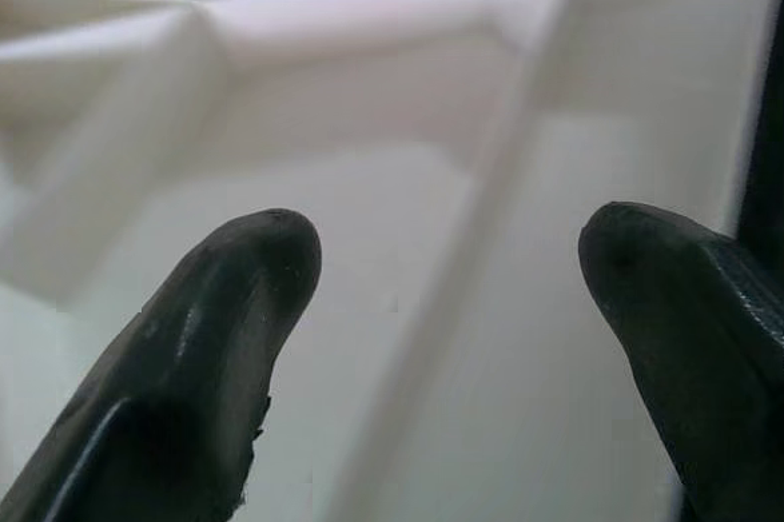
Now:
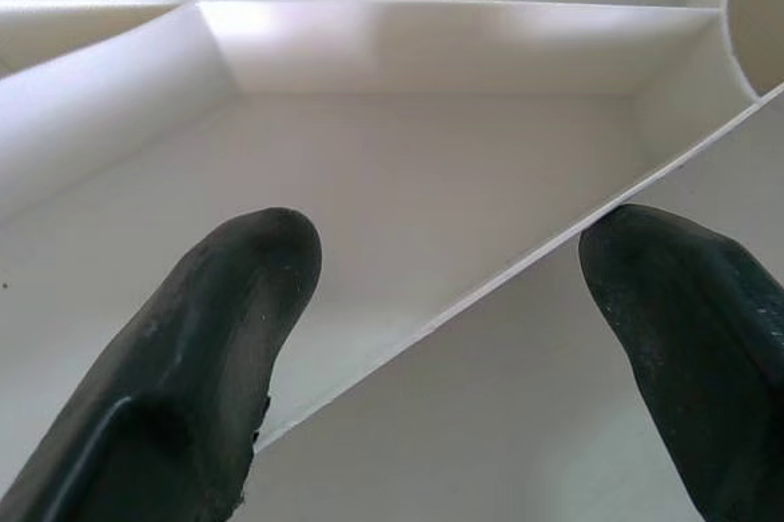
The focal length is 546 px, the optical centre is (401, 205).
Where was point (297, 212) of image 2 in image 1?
on the gripper
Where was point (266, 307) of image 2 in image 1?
on the gripper
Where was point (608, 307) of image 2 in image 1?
on the gripper
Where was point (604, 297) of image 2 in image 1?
on the gripper
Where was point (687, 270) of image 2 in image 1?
on the gripper
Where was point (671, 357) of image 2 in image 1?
on the gripper
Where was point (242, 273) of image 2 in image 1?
on the gripper
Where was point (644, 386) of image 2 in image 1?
on the gripper
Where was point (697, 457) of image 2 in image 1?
on the gripper
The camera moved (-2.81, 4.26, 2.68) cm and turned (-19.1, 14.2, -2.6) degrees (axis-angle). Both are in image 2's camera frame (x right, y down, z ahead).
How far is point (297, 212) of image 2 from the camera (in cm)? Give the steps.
Match in image 1: it moves with the camera, so can't triangulate
Depth ≈ 9.3 cm
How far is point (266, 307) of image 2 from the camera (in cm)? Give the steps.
Match in image 1: it moves with the camera, so can't triangulate
Depth ≈ 7.8 cm
